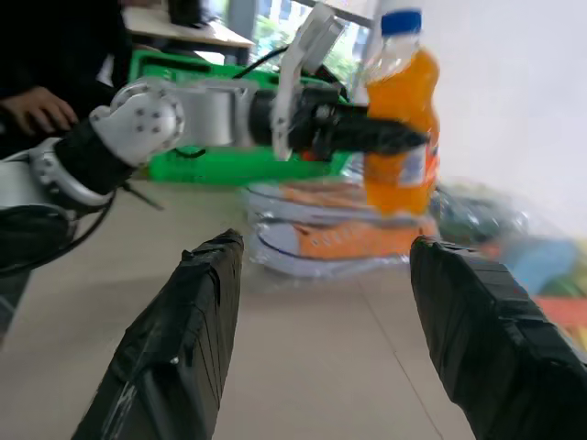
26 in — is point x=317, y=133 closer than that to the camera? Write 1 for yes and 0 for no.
1

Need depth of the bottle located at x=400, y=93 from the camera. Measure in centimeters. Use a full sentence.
The range from the camera to the bottle located at x=400, y=93 is 26.9 cm.

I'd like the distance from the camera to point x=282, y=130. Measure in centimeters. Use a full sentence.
Seen from the camera, point x=282, y=130 lies at a depth of 29.3 cm.

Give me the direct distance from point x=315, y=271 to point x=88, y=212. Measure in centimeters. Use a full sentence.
The real-world distance between point x=315, y=271 and point x=88, y=212 is approximately 24.7 cm.

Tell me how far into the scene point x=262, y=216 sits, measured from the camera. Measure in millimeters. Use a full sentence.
Looking through the camera, point x=262, y=216 is about 458 mm away.

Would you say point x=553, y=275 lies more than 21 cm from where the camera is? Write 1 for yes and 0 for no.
1

